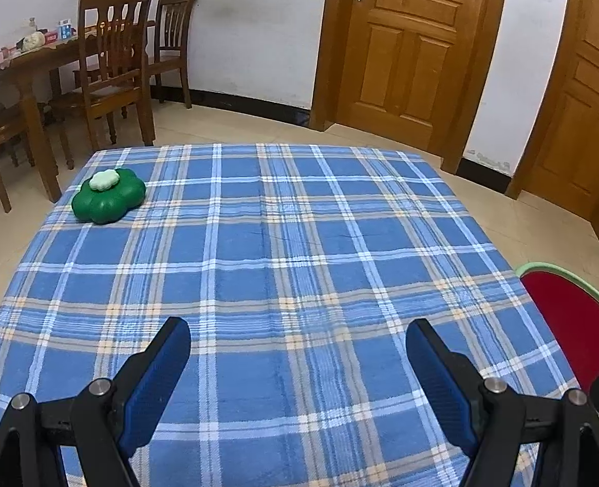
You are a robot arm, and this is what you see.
**Give me the direct distance from the spot at pixel <155, 464> to the spot at pixel <459, 376>. (in cm) Digits only.**
18.9

**At what distance from the camera does the spot at pixel <309, 235> appear, in cm? Digits only.**
32.7

**Tell me the depth offset from the spot at pixel <155, 464> to the spot at pixel <447, 250>. (in cm) Digits only.**
17.9

**Guess how far the spot at pixel <107, 308> is from the lens. (in cm) Digits only.**
23.4

**depth of the spot at pixel <217, 277>
(in cm) Digits only.**
27.5

